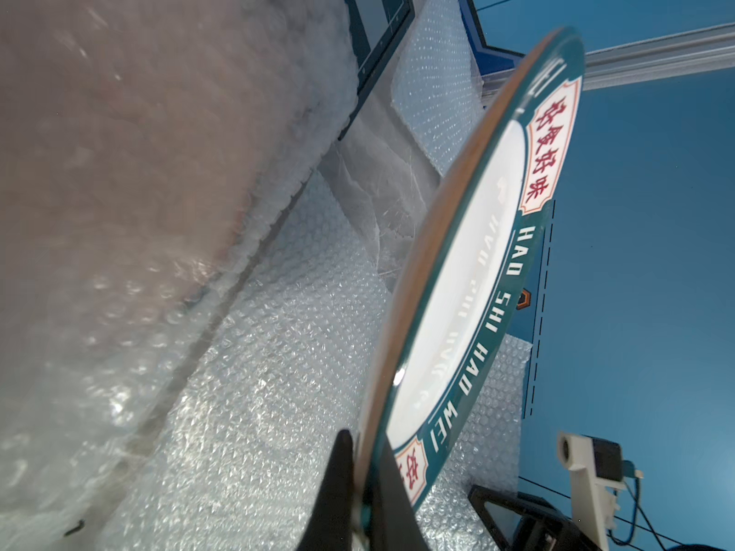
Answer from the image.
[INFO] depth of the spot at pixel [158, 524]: 0.16 meters
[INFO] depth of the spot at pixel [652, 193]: 0.54 meters
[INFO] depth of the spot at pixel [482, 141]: 0.07 meters
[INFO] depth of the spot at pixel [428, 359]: 0.16 meters
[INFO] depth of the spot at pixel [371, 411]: 0.07 meters
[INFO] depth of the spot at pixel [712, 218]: 0.50 meters
